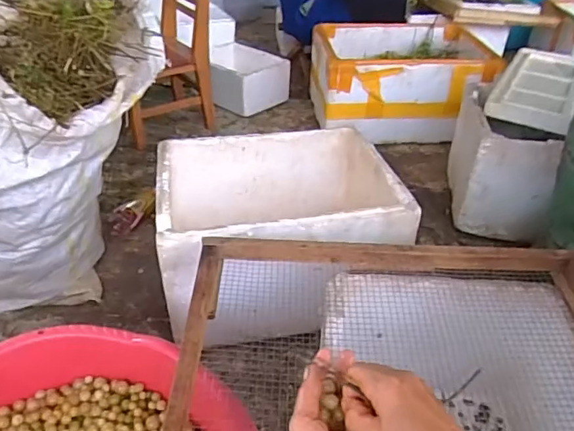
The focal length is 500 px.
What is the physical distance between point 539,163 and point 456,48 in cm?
90.9

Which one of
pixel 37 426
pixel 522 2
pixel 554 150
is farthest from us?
pixel 522 2

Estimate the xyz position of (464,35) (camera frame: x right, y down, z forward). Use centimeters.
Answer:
(67.8, -68.8, 190.4)

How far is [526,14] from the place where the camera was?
2.039m

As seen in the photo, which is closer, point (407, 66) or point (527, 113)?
point (527, 113)

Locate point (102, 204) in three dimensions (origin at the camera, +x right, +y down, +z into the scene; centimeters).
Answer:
(-52.5, -3.3, 142.2)

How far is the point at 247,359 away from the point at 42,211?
477 mm

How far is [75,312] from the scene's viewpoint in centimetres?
109.3

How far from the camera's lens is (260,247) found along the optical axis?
29.85 inches

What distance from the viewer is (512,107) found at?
1.328 meters

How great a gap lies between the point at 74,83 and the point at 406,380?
2.399ft

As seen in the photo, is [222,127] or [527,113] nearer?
[527,113]

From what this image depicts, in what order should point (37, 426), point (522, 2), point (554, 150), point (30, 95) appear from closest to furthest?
point (37, 426)
point (30, 95)
point (554, 150)
point (522, 2)

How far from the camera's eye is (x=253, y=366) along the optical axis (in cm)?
98.4

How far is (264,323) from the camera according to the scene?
1.024 m

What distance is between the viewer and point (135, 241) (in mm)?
1263

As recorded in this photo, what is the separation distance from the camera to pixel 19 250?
94.1cm

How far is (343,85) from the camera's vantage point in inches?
63.10

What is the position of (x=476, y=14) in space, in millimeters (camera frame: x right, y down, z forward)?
(758, -805, 1994)

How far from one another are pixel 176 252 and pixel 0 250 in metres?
0.342

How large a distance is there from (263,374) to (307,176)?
0.495m

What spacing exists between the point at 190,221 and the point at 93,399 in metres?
0.615

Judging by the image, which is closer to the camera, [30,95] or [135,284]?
[30,95]
